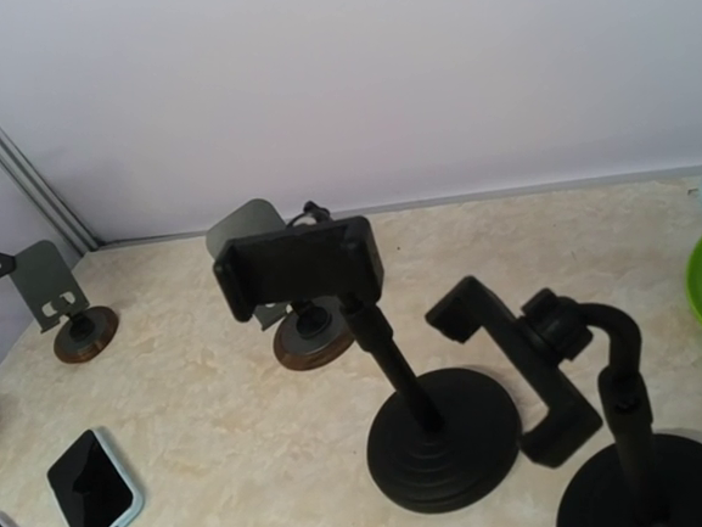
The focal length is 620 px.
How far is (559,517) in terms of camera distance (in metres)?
0.345

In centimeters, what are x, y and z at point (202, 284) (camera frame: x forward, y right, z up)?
(74.7, -18.1, -2.5)

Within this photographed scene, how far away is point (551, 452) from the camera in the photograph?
19.2cm

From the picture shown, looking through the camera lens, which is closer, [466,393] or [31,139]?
[466,393]

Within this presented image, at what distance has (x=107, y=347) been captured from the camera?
2.452 feet

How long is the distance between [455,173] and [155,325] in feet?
1.298

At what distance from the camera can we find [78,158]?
88.8cm

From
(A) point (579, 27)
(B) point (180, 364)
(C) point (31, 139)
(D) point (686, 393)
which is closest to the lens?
(D) point (686, 393)

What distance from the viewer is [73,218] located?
3.310ft

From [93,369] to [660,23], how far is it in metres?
0.707

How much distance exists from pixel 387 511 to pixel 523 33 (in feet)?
1.318

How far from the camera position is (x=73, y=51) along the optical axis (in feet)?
2.369

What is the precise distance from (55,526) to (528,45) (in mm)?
632

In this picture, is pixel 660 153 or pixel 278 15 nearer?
pixel 660 153

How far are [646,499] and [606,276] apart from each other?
221 millimetres

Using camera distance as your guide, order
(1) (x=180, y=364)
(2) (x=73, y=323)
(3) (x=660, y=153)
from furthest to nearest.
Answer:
(2) (x=73, y=323)
(1) (x=180, y=364)
(3) (x=660, y=153)

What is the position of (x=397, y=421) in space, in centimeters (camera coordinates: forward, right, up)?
(44.5, 3.4, -11.5)

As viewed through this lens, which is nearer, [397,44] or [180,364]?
[397,44]

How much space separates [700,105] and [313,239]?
16.02 inches

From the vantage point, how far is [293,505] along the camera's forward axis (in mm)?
450

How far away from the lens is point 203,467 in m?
0.520

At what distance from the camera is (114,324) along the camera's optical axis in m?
0.769

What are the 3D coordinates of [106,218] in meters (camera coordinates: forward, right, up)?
(0.980, -0.402, 0.073)
